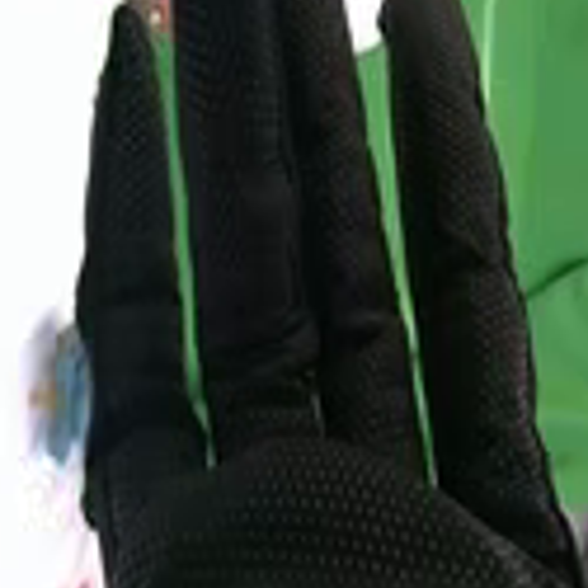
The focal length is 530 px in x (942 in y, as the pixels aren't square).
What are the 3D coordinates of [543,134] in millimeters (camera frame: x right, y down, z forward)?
(622, -224, 1274)

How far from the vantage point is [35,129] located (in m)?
0.28

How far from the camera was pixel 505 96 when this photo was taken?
1.27 meters

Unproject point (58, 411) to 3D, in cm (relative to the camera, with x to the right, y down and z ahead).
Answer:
(-12.9, 3.6, 30.4)

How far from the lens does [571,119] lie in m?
1.26

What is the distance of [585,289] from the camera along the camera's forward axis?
1305mm

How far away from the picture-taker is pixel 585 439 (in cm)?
132.8

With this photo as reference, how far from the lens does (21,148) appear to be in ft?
0.88

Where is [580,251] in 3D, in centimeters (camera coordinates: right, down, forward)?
(73.3, -6.0, 131.1)

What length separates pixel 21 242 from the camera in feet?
0.89

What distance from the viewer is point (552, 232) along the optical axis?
131.1cm

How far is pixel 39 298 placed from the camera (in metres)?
0.29
